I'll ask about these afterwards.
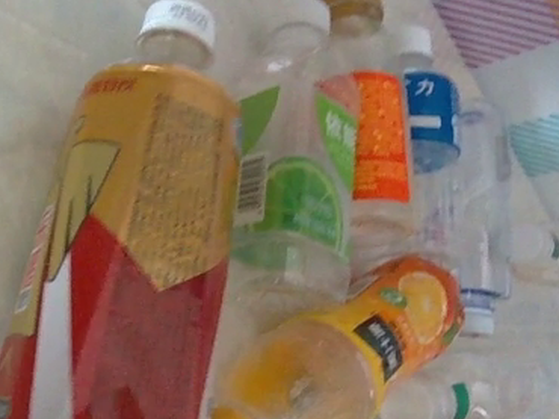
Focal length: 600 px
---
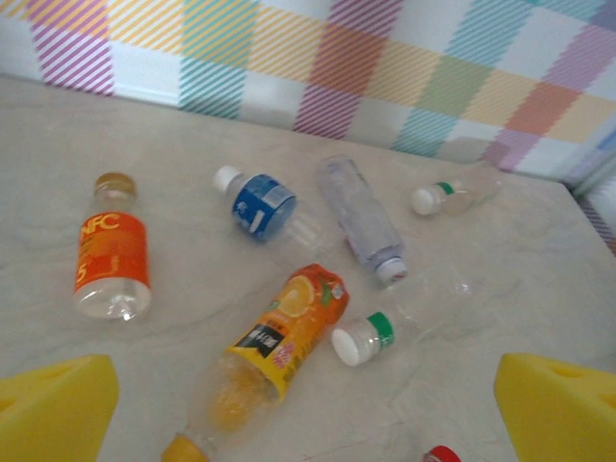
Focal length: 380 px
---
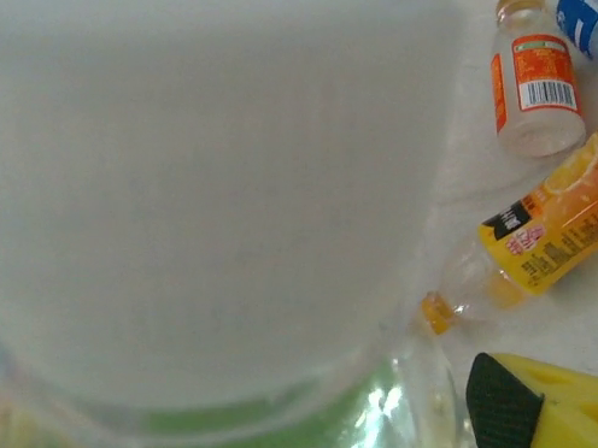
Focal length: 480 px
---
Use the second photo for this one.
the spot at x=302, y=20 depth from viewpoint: 19 inches
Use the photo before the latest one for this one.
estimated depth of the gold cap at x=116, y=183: 15 inches
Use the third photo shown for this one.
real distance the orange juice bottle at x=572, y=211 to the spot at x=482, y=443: 10 inches
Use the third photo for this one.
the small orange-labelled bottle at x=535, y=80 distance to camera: 14 inches
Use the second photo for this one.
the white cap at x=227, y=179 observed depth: 17 inches
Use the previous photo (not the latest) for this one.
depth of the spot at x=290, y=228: 18 inches
